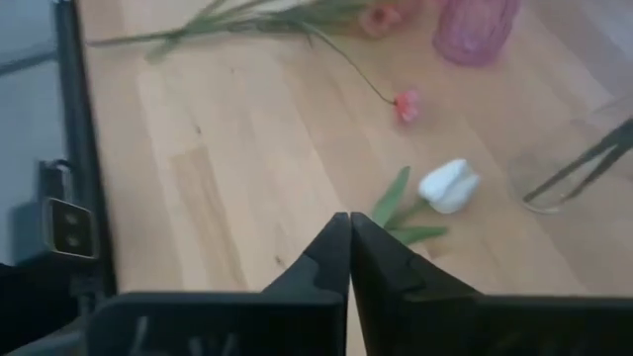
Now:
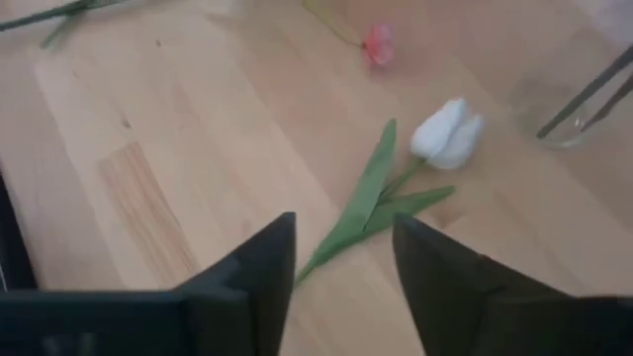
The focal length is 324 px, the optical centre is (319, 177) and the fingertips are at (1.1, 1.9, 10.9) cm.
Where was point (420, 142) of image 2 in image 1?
[425, 188]
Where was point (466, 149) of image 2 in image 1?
[462, 200]
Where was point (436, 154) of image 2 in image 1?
[437, 200]
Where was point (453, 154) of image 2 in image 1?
[450, 202]
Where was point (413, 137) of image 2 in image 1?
[421, 183]
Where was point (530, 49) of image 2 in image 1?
[531, 127]
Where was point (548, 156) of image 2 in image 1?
[530, 217]
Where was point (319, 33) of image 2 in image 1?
[361, 85]
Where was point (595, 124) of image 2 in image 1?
[572, 199]
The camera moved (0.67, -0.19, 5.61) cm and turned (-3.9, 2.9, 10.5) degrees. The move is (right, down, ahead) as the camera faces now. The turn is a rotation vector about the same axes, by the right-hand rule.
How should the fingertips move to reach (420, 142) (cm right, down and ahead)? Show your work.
Match in image 1: (425, 188)
Lens distortion: small, but the point shifts too little to triangulate reliably
Depth by eye ≈ 19.4 cm
Right of the camera = (x - centre x) * depth / focal length = (420 - 319) * 19.4 / 324 = 6.0 cm
Down from the camera = (y - centre y) * depth / focal length = (142 - 177) * 19.4 / 324 = -2.1 cm
From the fingertips = (right, down, depth) - fingertips = (6.0, -2.1, 19.4) - (1.1, 1.9, 10.9) = (4.9, -4.0, 8.5) cm
Would the fingertips close on that exact spot? no
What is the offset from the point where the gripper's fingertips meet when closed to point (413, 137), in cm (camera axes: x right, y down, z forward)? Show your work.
Match in image 1: (421, 183)
Lens distortion: small
With the camera's turn undone = (421, 183) rotated by (3.9, -2.9, -10.5) degrees = (401, 144)
Parallax in x = 401 - 413 = -12 px
Pixels from centre = 401 - 319 = 82 px
Depth = (focal length * move right - pixels from centre * move ahead) / parallax = (324 * 0.67 - 82 * 5.61) / (-12) = (217.08 - 460.02) / (-12) = -242.94 / (-12) = 20.2 cm
Right of the camera = (x - centre x) * depth / focal length = (413 - 319) * 20.2 / 324 = 5.9 cm
Down from the camera = (y - centre y) * depth / focal length = (137 - 177) * 20.2 / 324 = -2.5 cm
From the fingertips = (right, down, depth) - fingertips = (5.9, -2.5, 20.2) - (1.1, 1.9, 10.9) = (4.8, -4.4, 9.3) cm
Would the fingertips close on that exact spot? no
